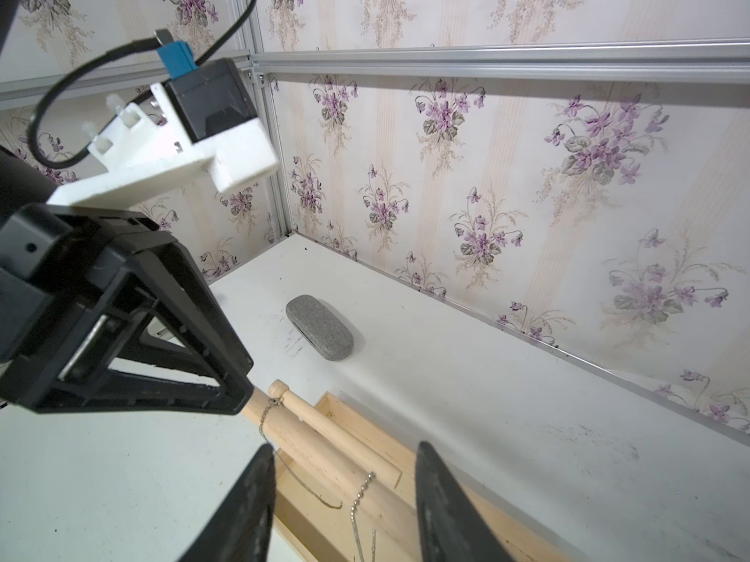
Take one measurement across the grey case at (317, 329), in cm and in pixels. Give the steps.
Actual size ≈ 6.2 cm
Edges: (307, 339), (333, 314)
Size in the image = √((333 - 307)² + (339 - 314)²) = 36 px
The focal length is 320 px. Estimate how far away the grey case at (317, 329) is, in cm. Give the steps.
Depth = focal length × actual size / size in the image = 320 × 6.2 / 36 = 55.1 cm
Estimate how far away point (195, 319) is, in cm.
13.6
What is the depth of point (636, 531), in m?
0.338
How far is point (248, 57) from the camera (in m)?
0.671
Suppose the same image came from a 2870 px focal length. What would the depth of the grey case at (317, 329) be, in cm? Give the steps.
Depth = focal length × actual size / size in the image = 2870 × 6.2 / 36 = 494.3 cm
